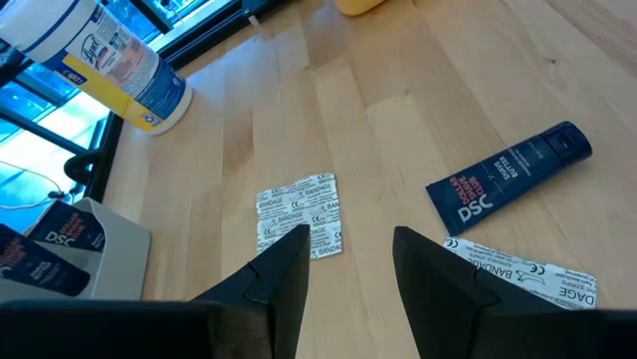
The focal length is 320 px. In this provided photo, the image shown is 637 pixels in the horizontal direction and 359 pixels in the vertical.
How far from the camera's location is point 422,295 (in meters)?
0.082

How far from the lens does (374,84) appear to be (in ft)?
1.131

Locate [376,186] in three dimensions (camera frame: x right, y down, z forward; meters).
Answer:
(0.049, 0.004, 0.286)

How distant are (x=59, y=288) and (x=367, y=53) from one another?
0.417 metres

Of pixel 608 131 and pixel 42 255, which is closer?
pixel 608 131

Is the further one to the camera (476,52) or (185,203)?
(185,203)

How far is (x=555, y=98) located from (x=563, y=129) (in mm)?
56

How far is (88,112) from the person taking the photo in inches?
122.25

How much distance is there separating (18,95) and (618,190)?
4.365 m

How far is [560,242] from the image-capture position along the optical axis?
204mm

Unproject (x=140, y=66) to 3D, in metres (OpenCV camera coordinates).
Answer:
(-0.248, -0.159, 0.438)

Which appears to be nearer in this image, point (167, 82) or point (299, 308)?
point (299, 308)

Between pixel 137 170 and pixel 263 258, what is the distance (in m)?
0.493

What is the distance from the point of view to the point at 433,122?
29.0cm

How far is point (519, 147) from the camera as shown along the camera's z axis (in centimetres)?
22.1

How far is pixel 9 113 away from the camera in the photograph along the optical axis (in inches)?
85.25

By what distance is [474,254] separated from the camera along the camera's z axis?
22.3 centimetres
